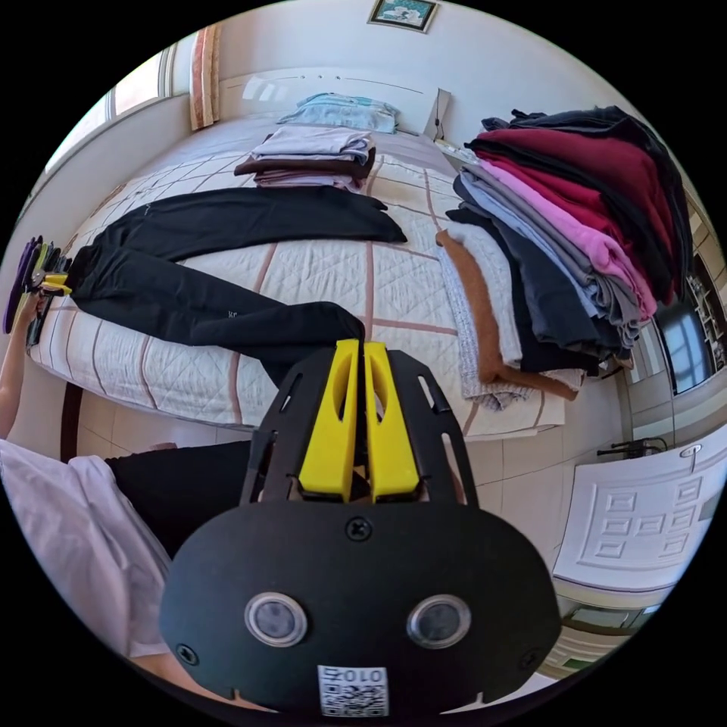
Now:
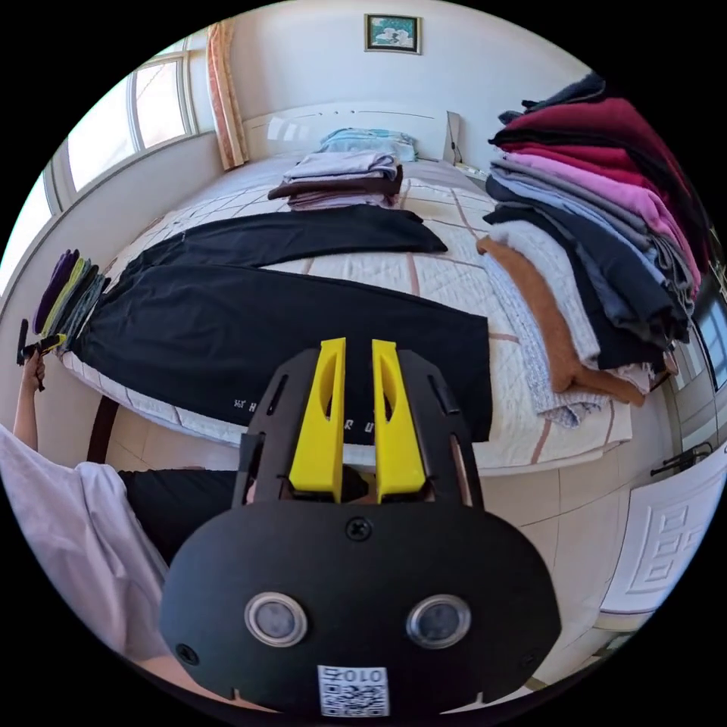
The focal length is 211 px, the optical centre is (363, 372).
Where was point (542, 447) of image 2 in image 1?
[471, 425]
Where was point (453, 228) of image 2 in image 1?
[417, 215]
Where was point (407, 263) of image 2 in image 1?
[365, 253]
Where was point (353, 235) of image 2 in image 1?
[316, 219]
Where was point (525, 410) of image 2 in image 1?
[454, 394]
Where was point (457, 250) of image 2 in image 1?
[417, 240]
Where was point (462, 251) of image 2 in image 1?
[421, 241]
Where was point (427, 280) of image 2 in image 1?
[382, 272]
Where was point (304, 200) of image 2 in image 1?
[270, 177]
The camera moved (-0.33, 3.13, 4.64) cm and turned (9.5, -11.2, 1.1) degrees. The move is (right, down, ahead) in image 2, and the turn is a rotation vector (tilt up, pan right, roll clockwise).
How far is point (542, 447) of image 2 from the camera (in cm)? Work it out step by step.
Same point in image 1: (471, 425)
Lens distortion: too large to triangulate
Depth ≈ 22.1 cm
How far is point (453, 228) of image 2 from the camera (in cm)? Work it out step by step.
Same point in image 1: (417, 215)
Lens distortion: too large to triangulate
Depth ≈ 43.7 cm
